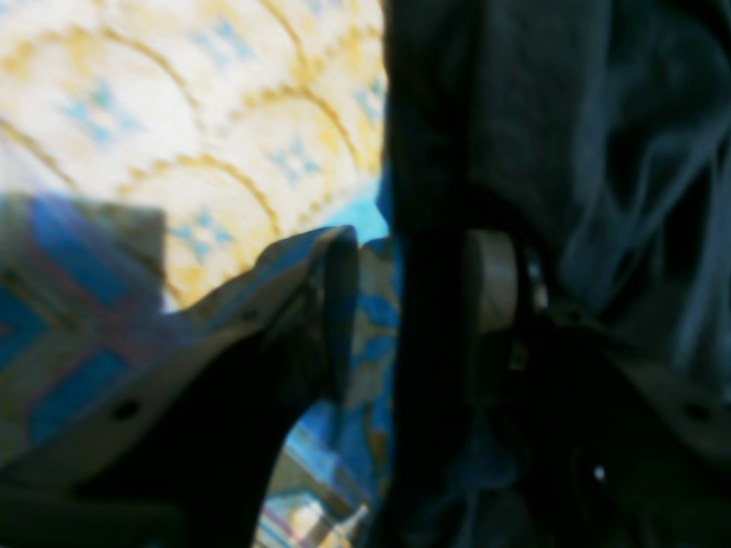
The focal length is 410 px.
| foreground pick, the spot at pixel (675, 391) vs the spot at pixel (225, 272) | the spot at pixel (675, 391) |
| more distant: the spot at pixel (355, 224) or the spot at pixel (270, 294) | the spot at pixel (355, 224) |
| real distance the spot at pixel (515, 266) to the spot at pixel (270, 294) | 5.2 cm |
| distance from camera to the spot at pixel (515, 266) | 8.7 cm |
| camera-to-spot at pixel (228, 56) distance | 9.6 cm |
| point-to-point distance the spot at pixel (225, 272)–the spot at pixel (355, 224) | 3.5 cm |
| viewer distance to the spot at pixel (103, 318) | 9.6 cm |
